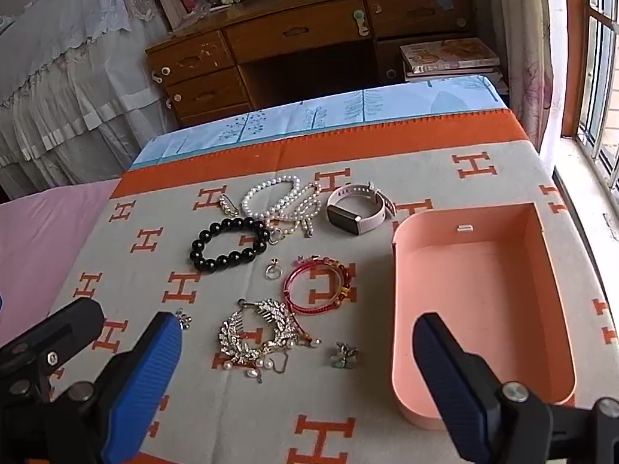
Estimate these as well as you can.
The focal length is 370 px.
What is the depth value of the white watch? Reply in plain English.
It's roughly 0.374 metres from the lens.

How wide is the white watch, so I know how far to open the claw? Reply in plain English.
Somewhere near 0.067 metres.

